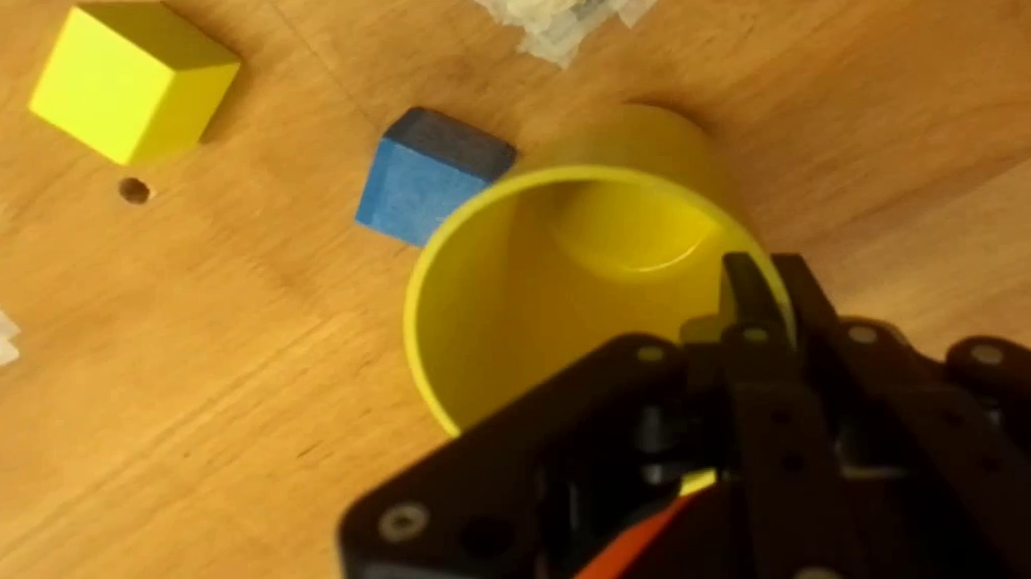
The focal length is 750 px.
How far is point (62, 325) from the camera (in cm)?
26.4
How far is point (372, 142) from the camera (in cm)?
23.1
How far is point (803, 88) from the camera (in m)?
0.219
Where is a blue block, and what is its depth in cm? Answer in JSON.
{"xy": [440, 160], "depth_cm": 20.3}
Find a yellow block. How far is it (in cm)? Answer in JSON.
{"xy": [140, 73], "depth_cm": 19.5}
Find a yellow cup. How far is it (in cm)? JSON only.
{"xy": [570, 262], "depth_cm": 21.8}
